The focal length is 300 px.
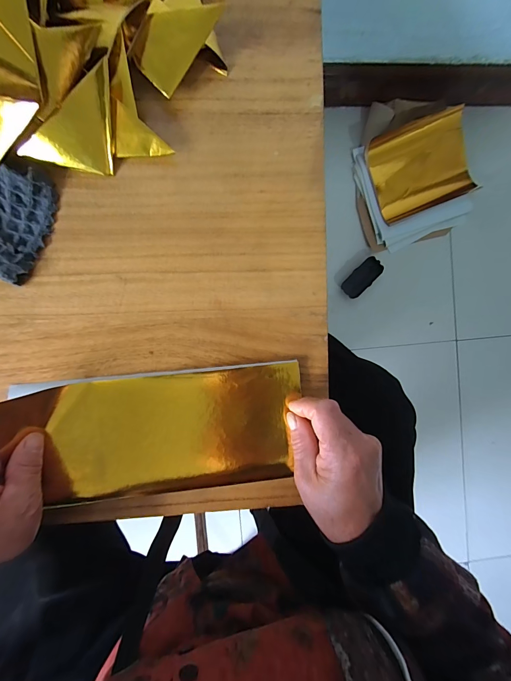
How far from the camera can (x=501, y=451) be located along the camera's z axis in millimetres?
1261

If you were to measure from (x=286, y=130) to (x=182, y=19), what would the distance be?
0.109 metres

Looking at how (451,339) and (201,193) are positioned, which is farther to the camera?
(451,339)

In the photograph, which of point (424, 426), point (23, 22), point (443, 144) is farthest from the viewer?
point (424, 426)

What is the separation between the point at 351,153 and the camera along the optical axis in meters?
0.737

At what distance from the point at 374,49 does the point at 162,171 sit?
1.993ft

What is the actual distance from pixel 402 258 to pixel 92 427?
0.761 meters

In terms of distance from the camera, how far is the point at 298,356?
11.03 inches

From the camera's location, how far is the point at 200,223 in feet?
0.884

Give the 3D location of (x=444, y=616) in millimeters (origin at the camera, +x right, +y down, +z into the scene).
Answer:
(138, 202, 221)

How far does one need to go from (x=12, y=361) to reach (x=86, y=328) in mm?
70

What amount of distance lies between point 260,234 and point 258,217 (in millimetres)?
15

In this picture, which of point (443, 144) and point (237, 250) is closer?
point (237, 250)

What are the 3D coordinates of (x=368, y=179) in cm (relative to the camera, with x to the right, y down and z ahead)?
(27.4, -38.8, 73.0)

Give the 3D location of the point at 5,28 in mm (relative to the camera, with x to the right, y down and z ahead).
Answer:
(-157, -196, 189)

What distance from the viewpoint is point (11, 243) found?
250 mm

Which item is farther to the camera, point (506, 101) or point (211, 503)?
point (506, 101)

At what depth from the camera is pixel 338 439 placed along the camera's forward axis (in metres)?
0.218

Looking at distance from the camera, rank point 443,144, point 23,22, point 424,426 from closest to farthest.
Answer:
point 23,22, point 443,144, point 424,426

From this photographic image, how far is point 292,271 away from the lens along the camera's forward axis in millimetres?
277

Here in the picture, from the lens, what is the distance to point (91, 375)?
26.6 cm

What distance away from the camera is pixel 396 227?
73.0cm

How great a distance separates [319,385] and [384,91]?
0.770 m
